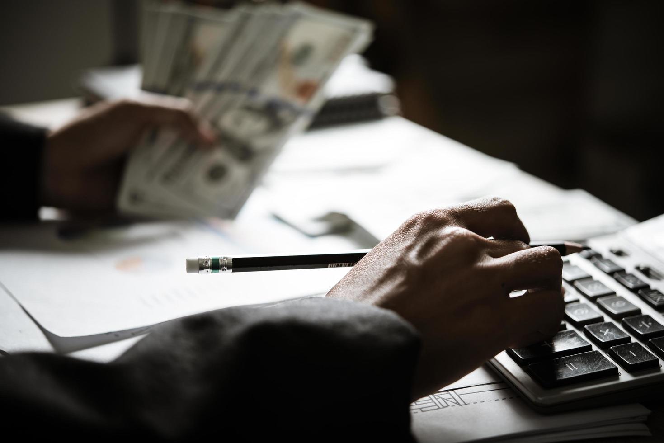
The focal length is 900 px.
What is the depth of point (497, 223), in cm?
39.3
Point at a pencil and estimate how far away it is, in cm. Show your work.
Position in the image: (312, 261)
Edges: (186, 267), (584, 247)
Size in pixels = sqrt((584 - 186)^2 + (267 - 247)^2) = 399 px
True size ≈ 17.5 cm
Distance = focal length * true size / size in pixels = 900 * 17.5 / 399 = 39.5 cm
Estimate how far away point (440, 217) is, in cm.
38.9
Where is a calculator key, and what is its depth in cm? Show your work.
Position in the image: (572, 369)
Edges: (530, 374), (615, 365)
Size in pixels = sqrt((615 - 530)^2 + (374 - 365)^2) = 85 px
True size ≈ 3.3 cm
Distance = focal length * true size / size in pixels = 900 * 3.3 / 85 = 34.9 cm
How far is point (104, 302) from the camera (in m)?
0.42
